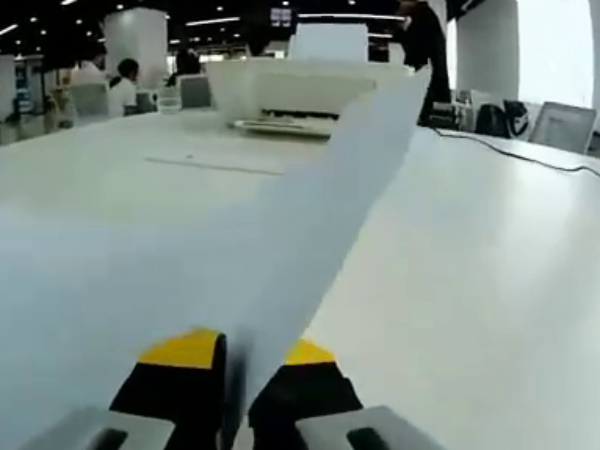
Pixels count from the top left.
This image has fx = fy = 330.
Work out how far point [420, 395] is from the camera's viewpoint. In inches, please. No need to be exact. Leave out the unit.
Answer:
4
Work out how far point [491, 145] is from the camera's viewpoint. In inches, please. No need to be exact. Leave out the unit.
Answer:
27
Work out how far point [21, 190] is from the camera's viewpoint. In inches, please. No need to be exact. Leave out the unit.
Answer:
11
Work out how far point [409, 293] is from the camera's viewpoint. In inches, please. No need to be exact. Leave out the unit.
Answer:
7
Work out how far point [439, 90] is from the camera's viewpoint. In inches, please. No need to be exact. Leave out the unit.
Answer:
84
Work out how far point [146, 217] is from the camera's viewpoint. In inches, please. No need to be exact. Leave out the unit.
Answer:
10
